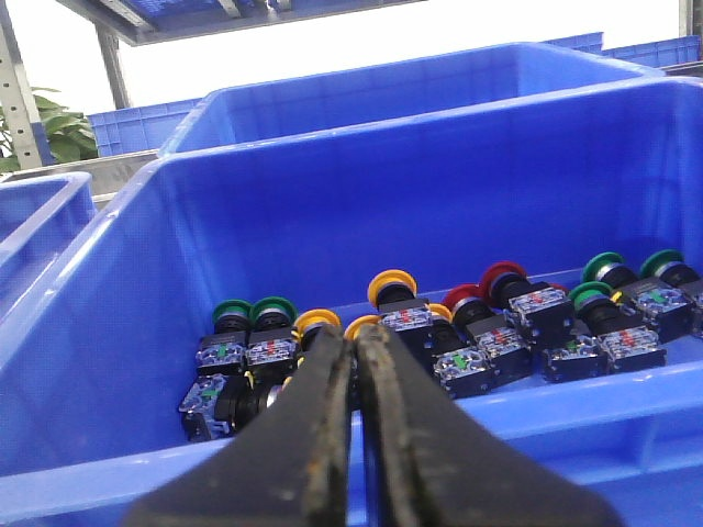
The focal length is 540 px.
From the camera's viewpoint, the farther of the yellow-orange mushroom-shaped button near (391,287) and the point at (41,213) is the yellow-orange mushroom-shaped button near (391,287).
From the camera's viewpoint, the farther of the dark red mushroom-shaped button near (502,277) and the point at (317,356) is the dark red mushroom-shaped button near (502,277).
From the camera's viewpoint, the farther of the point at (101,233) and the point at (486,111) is the point at (486,111).
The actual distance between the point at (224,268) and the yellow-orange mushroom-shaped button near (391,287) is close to 14.8 cm.
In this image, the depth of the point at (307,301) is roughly 47.9 cm.
